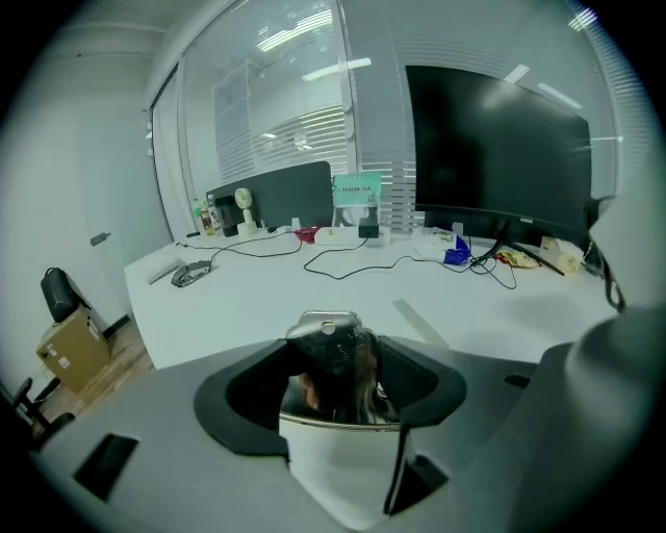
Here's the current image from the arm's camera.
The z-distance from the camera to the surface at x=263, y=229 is 0.669 m.
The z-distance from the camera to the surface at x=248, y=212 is 0.621 m.
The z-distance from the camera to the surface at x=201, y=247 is 0.579 m.
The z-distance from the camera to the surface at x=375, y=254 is 0.369 m.
